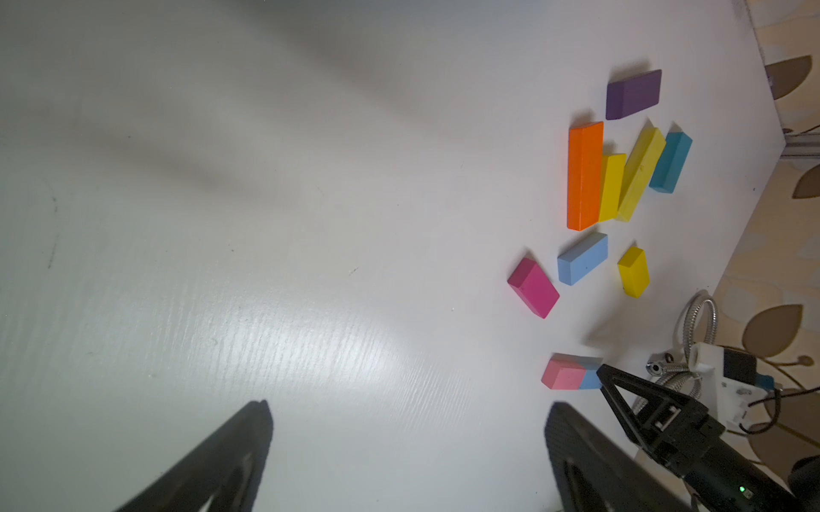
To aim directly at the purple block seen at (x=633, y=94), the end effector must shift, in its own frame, up.
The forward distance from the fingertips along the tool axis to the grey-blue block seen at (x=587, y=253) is 20.0 centimetres.
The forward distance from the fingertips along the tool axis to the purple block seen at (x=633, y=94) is 23.3 centimetres.
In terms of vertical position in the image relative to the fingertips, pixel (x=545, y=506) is further down.
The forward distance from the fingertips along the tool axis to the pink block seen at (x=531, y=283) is 16.2 centimetres.
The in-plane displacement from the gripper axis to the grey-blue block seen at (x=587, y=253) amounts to 18.3 centimetres right and 4.3 centimetres down.
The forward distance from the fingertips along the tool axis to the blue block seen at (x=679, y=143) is 27.6 centimetres.
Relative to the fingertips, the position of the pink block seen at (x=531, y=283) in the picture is higher.
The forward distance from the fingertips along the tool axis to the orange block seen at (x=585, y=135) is 20.2 centimetres.
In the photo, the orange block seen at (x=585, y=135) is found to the right of the gripper.
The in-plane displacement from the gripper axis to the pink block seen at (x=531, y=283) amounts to 11.2 centimetres right and 5.3 centimetres down.
